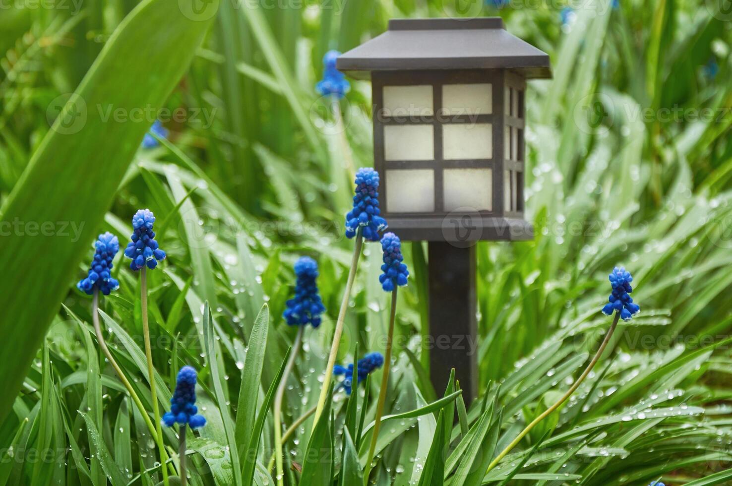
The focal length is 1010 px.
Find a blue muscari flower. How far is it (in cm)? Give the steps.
Pixel: (365, 207)
Endpoints: (364, 237), (367, 167)
Size in pixels = √((367 − 364)² + (237 − 167)²) = 70 px
True size ≈ 3.9 cm
Distance from the camera = focal length × true size / size in pixels = 1010 × 3.9 / 70 = 56.3 cm
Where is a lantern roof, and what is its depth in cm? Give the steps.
Pixel: (447, 49)
Endpoints: (341, 55), (547, 55)
Size in pixels = 547 − 341 = 206 px
True size ≈ 12.6 cm
Distance from the camera = focal length × true size / size in pixels = 1010 × 12.6 / 206 = 61.8 cm
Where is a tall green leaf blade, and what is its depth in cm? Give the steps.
Pixel: (251, 380)
Endpoints: (242, 460), (266, 304)
Size in pixels = √((266 − 242)² + (460 − 304)²) = 158 px
True size ≈ 8.5 cm
Distance from the camera = focal length × true size / size in pixels = 1010 × 8.5 / 158 = 54.3 cm
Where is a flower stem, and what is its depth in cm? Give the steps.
Pixel: (339, 329)
Endpoints: (314, 430), (359, 227)
Size in pixels = √((359 − 314)² + (430 − 227)²) = 208 px
True size ≈ 11.1 cm
Distance from the camera = focal length × true size / size in pixels = 1010 × 11.1 / 208 = 53.9 cm
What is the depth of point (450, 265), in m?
0.647
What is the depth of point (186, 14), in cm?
52.8
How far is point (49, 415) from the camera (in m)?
0.554
